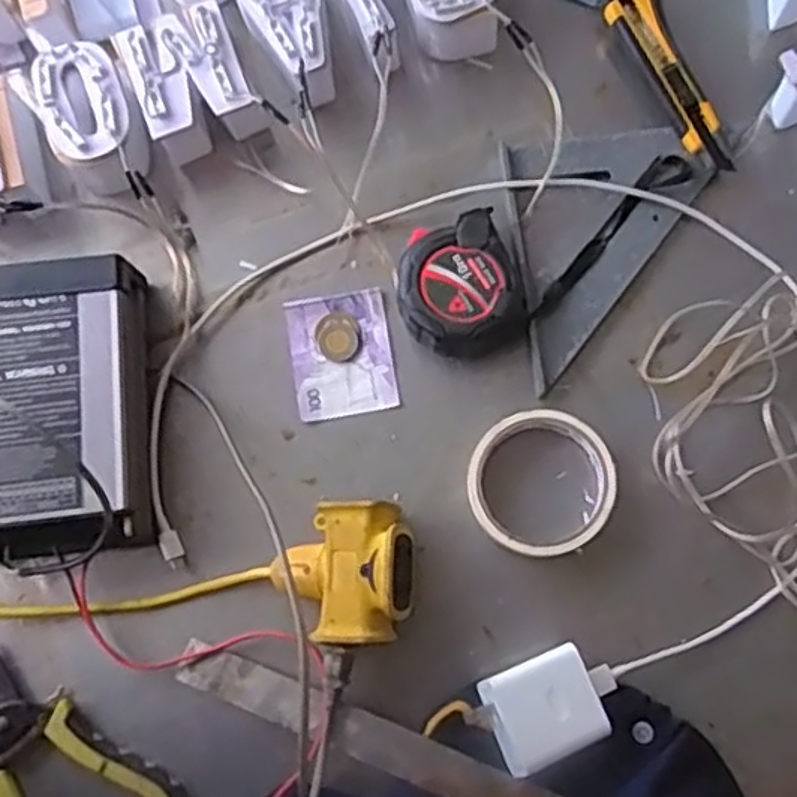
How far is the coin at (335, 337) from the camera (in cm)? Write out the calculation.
Opposite edges: (338, 311), (338, 363)
Actual span ≈ 3.5 cm
Span in the image = 363 − 311 = 52 px
Focal length ≈ 850 px
Distance = focal length × actual span ÷ span in the image = 850 × 3.5 ÷ 52 = 57.2 cm
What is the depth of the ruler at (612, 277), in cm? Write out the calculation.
Opposite edges: (541, 145), (541, 398)
Actual span ≈ 17.0 cm
Span in the image = 398 − 145 = 253 px
Distance = focal length × actual span ÷ span in the image = 850 × 17.0 ÷ 253 = 57.1 cm
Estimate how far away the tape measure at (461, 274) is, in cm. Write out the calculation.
Opposite edges: (436, 228), (482, 356)
Actual span ≈ 8.8 cm
Span in the image = √((482 − 436)² + (356 − 228)²) = 136 px
Distance = focal length × actual span ÷ span in the image = 850 × 8.8 ÷ 136 = 55.0 cm
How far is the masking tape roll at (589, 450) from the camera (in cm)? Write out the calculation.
Opposite edges: (466, 482), (618, 482)
Actual span ≈ 9.4 cm
Span in the image = 618 − 466 = 152 px
Distance = focal length × actual span ÷ span in the image = 850 × 9.4 ÷ 152 = 52.6 cm
